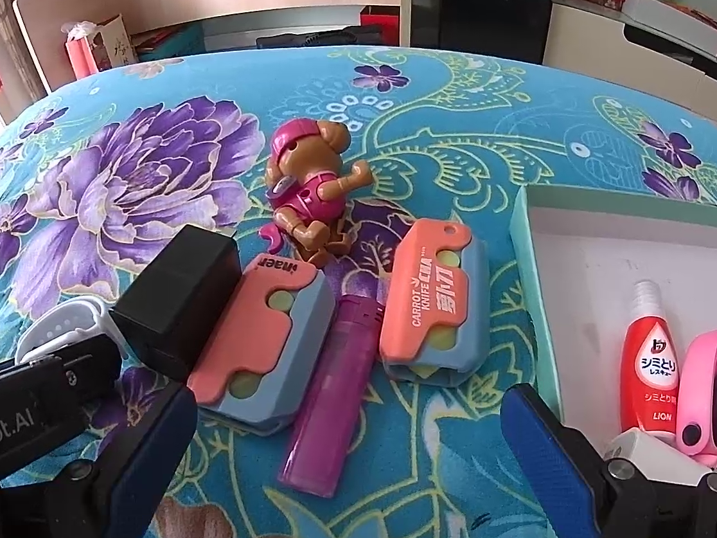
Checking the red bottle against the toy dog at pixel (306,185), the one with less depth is the red bottle.
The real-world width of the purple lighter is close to 20 mm.
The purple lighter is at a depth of 130 mm.
